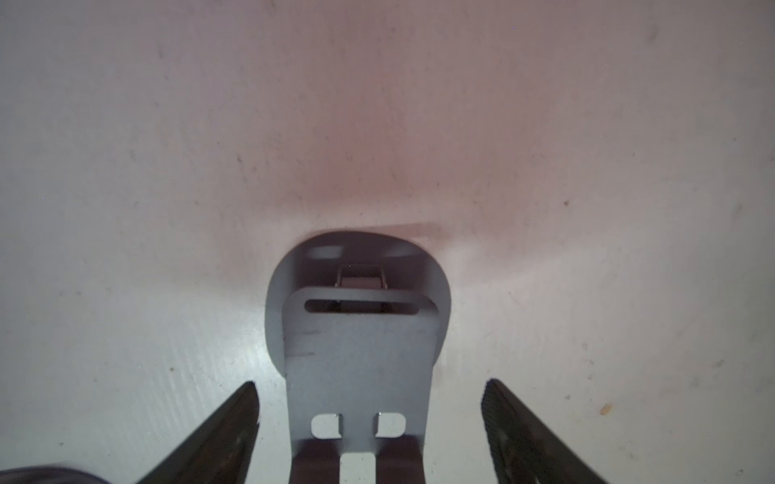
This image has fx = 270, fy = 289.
- the grey phone stand at (360, 352) distance to camera: 11 cm
